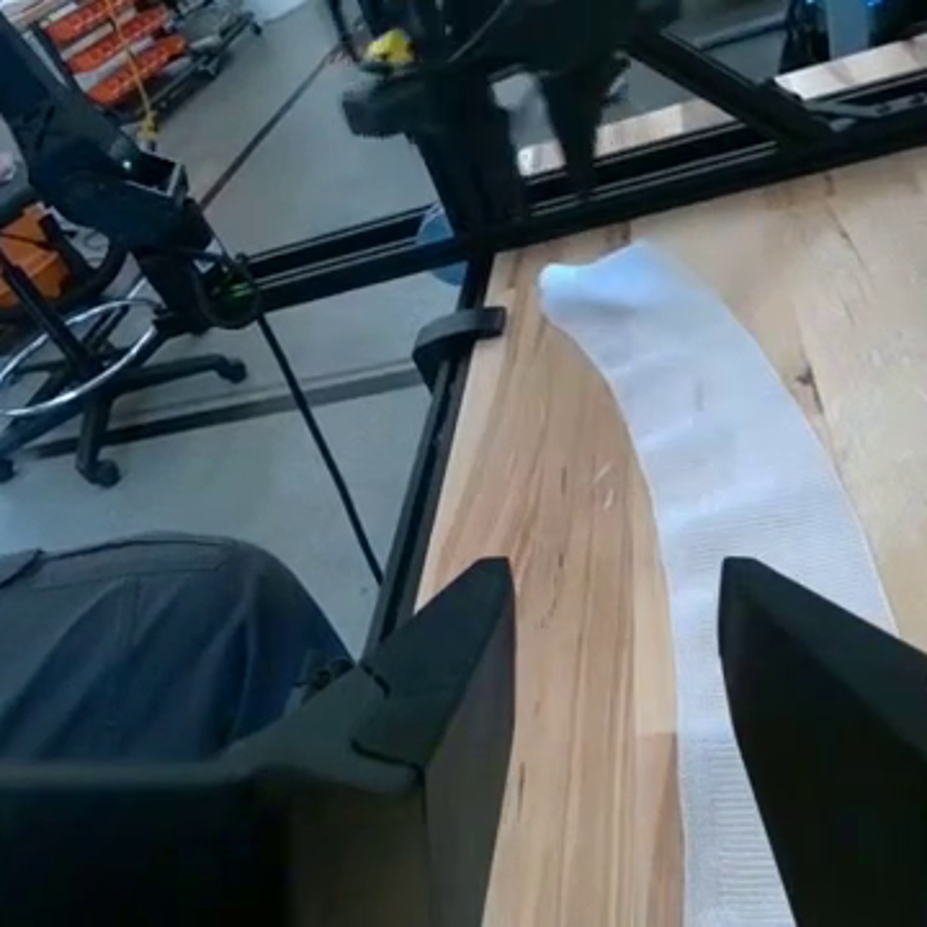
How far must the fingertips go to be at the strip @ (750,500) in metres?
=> 0.247 m
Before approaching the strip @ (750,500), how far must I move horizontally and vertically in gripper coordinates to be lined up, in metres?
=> 0.074 m right, 0.082 m down
